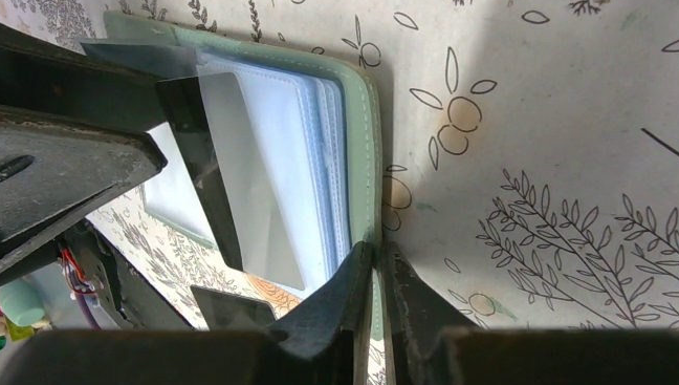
### i need the depth for the surface at <245, 78>
A rough figure will do. Write numbers in words.
Fifteen centimetres.

### What's the depth to the surface at <465, 138>? A rough figure will do. Write numbers in words.
Twelve centimetres.

### The surface at <454, 213>: less than 6 centimetres from camera?
Nope.

### What is the true 3D distance from the surface at <189, 138> to the surface at <108, 198>? A rough figure will do. Write numbers in words.
Four centimetres.

### Answer this for the image: the surface at <442, 178> closer to the camera than the surface at <90, 21>?
Yep.

### Next, the distance between the surface at <454, 213> and the surface at <465, 138>. A rough figure will do. Write numbers in words.
Two centimetres.

### distance camera the surface at <189, 138>
A rough figure will do. Write numbers in words.
Eighteen centimetres.

